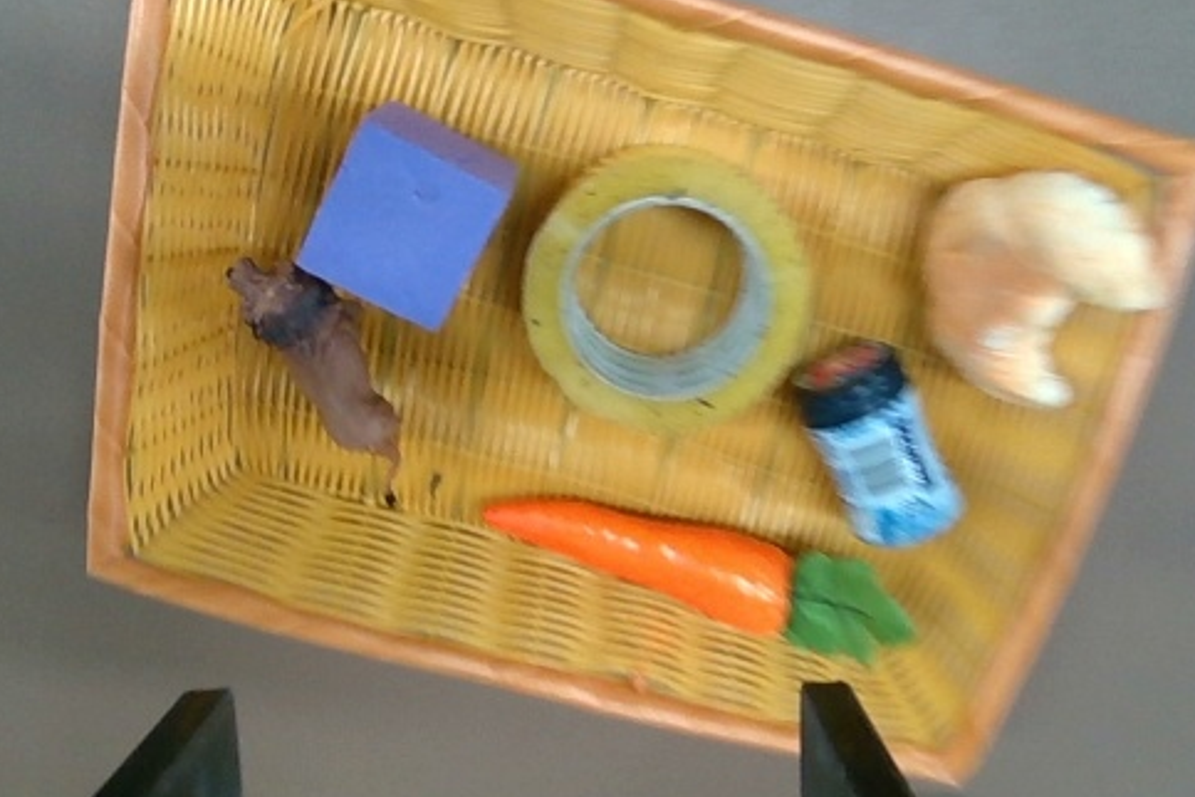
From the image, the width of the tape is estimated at 11 cm.
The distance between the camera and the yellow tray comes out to 38 cm.
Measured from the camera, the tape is 39 cm away.
